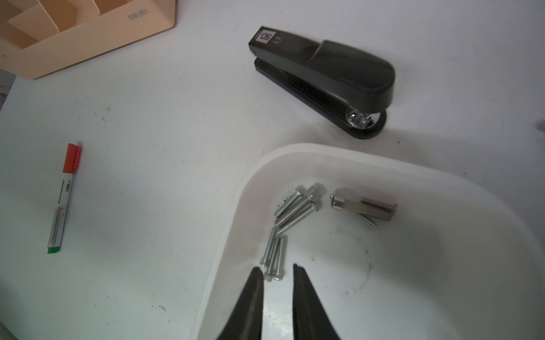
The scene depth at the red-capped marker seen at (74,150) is 27.7 centimetres.
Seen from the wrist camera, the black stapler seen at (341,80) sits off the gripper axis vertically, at 8.0 centimetres up.
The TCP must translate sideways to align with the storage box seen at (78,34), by 28.2 centimetres to the left.
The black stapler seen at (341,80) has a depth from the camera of 13.5 centimetres.
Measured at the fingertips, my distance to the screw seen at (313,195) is 9.3 centimetres.
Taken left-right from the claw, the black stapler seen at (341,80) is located 4.8 centimetres to the right.
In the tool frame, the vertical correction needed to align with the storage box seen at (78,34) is 12.7 centimetres up.
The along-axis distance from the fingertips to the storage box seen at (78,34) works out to 26.0 centimetres.
